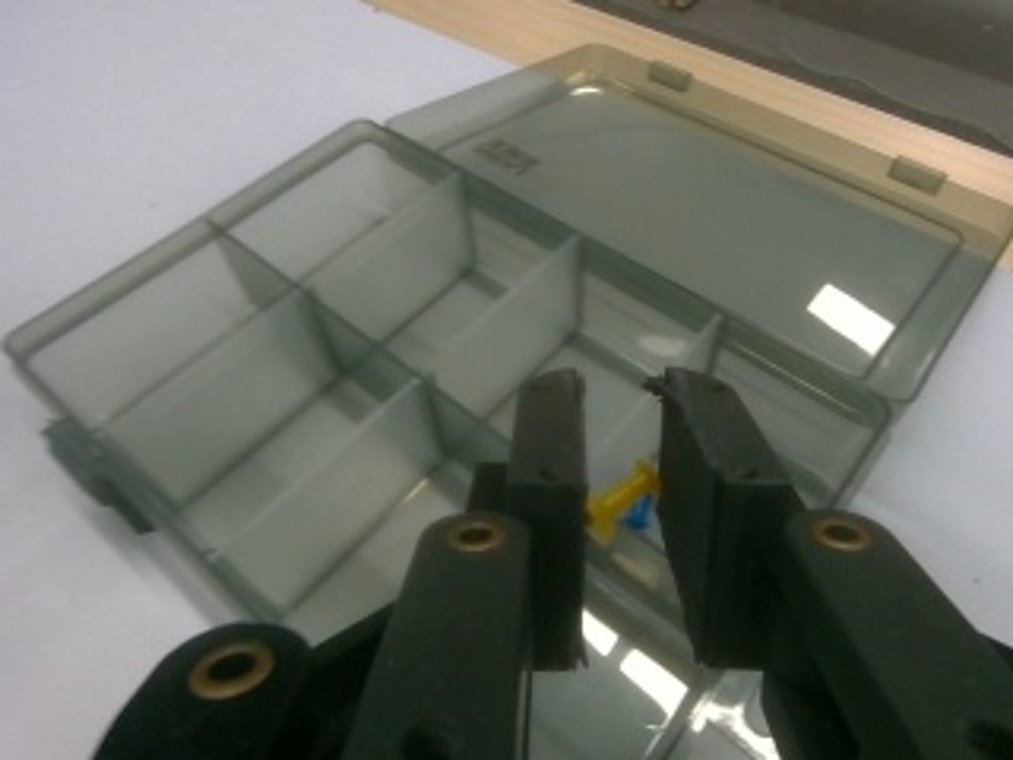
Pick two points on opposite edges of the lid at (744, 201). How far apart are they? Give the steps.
Real span: about 21.8 cm
Endpoints: (500, 79), (965, 311)
Span in the image = sqrt((965 - 500)^2 + (311 - 79)^2) = 520 px
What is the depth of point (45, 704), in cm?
17.2
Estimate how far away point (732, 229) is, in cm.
26.0
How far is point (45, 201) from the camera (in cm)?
28.1
